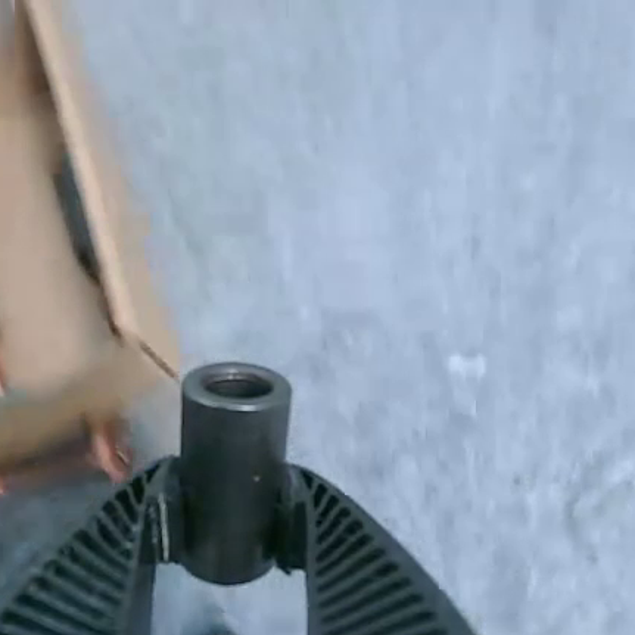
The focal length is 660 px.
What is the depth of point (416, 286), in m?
0.232
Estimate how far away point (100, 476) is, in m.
0.232
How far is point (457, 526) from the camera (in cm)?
20.3
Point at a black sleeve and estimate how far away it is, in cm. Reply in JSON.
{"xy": [236, 442], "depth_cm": 11.1}
